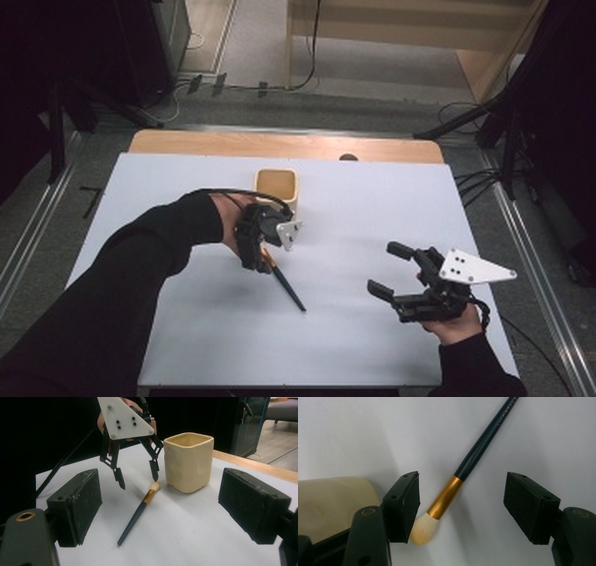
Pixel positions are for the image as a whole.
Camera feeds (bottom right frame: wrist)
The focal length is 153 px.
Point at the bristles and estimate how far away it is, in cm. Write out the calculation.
Position in the image: (424, 530)
Endpoints: (415, 543), (431, 518)
Apparent size = sqrt((431 - 415)**2 + (543 - 518)**2) = 30 px
Real size ~ 3.0 cm
Depth = focal length * real size / apparent size = 153 * 3.0 / 30 = 15.3 cm
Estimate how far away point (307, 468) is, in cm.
16.5
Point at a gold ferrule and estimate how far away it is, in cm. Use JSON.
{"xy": [445, 497], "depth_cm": 14.7}
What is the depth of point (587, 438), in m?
0.141
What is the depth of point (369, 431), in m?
0.155
